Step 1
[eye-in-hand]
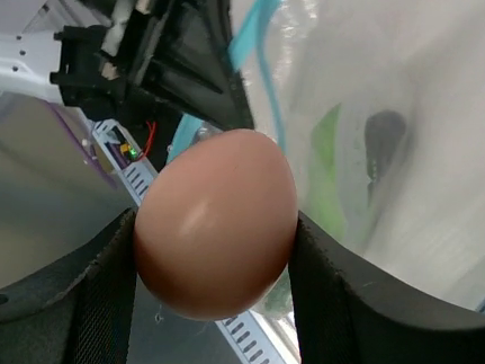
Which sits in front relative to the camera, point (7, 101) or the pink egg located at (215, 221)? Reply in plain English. That's the pink egg located at (215, 221).
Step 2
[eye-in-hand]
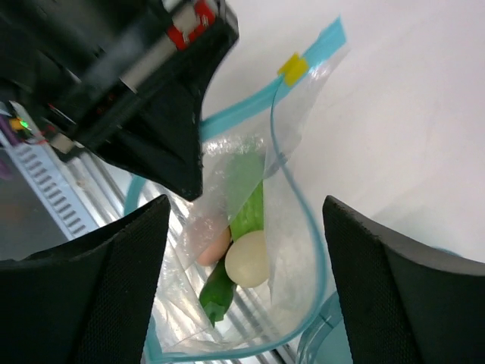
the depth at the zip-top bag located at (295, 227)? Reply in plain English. Around 411 mm.
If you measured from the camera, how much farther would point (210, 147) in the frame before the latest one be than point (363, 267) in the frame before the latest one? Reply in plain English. 33 mm.
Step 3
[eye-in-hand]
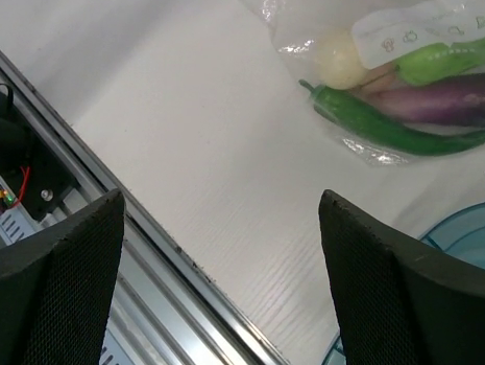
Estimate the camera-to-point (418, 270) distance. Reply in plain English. About 79 mm.
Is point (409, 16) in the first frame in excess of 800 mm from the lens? nope
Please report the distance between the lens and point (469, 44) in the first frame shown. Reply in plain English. The depth is 436 mm.
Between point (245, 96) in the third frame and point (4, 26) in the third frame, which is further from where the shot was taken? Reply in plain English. The more distant is point (4, 26) in the third frame.
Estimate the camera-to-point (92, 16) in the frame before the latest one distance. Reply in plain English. The camera is 125 mm from point (92, 16) in the frame before the latest one.
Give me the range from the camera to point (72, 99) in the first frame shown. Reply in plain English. About 463 mm.
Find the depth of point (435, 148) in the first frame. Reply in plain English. About 428 mm.
